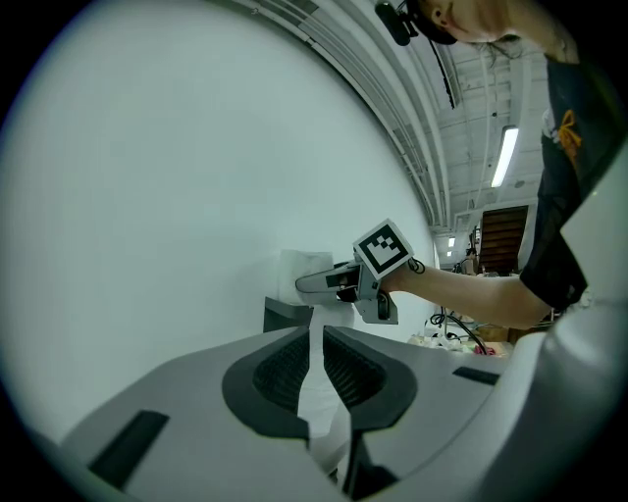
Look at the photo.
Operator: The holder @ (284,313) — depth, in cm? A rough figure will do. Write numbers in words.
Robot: Twenty-three centimetres
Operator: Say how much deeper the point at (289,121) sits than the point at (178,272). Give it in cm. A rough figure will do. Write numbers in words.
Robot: Eighteen centimetres
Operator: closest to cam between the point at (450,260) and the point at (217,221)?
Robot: The point at (217,221)
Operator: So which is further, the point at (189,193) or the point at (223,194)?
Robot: The point at (223,194)
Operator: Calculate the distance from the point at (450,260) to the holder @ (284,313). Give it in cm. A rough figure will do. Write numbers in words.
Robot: Six hundred seventy-three centimetres
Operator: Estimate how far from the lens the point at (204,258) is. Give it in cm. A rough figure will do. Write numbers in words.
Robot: Twenty-one centimetres
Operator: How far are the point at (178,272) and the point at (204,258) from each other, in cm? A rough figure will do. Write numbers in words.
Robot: Five centimetres
